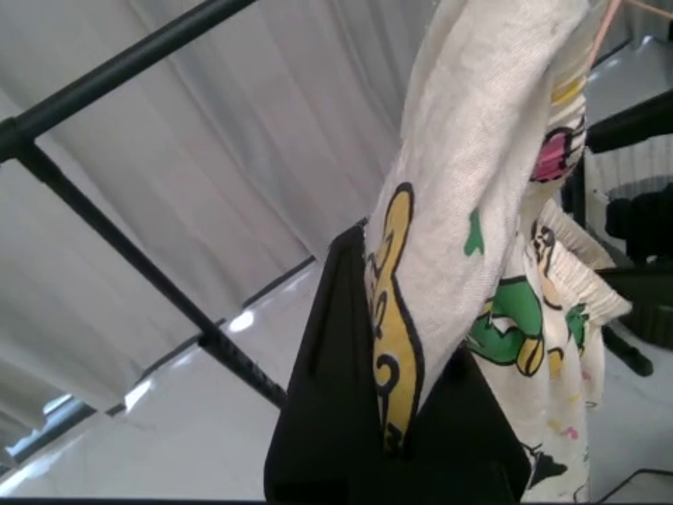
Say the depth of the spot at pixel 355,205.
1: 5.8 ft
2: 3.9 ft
1
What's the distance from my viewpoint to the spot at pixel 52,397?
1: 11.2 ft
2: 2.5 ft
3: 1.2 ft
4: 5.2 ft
4
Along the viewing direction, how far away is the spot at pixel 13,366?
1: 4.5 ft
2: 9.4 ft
1
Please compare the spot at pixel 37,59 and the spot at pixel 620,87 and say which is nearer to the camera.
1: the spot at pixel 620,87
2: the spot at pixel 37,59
2
